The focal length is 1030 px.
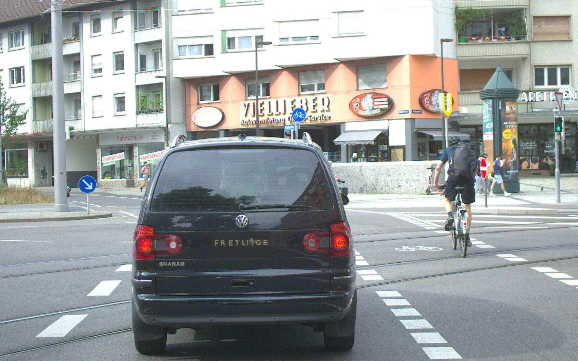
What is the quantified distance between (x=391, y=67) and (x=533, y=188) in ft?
40.8

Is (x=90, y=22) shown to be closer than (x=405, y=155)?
No

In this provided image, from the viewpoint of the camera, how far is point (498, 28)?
64.3 m

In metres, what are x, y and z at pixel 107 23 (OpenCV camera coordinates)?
(-12.81, -10.87, 73.62)

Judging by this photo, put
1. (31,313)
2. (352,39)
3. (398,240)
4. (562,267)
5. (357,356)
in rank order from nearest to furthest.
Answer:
1. (357,356)
2. (31,313)
3. (562,267)
4. (398,240)
5. (352,39)

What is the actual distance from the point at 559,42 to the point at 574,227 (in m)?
38.4

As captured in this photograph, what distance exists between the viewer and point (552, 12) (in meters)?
58.5

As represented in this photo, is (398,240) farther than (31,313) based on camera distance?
Yes

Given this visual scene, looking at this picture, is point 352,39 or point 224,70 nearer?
point 352,39

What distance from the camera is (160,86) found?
69.3 m

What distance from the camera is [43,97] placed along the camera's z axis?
254ft

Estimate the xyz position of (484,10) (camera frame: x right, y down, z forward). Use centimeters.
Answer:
(1101, -920, 5757)

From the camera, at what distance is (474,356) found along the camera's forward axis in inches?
319

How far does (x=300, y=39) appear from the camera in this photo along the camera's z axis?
5862 centimetres

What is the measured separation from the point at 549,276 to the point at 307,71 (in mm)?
47479

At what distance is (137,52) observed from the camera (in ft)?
227

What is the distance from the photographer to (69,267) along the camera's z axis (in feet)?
52.0

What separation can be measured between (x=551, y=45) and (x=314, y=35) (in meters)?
13.5

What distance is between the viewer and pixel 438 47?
54382 mm

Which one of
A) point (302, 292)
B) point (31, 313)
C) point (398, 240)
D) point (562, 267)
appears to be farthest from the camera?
point (398, 240)

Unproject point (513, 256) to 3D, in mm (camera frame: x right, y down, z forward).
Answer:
(3504, 1222, 15970)

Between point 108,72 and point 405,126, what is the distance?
25.5 m

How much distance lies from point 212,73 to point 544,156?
20.9 metres
